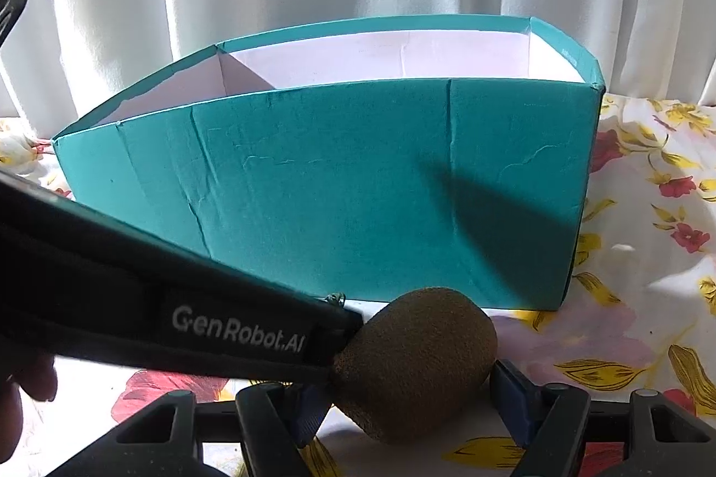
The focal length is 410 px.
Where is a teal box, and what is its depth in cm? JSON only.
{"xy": [365, 158], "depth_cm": 14.9}
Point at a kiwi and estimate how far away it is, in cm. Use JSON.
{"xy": [422, 356], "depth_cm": 11.7}
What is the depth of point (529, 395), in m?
0.099
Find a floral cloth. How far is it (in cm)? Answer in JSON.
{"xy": [709, 284], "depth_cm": 19.2}
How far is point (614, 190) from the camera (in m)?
0.265
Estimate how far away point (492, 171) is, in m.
0.147
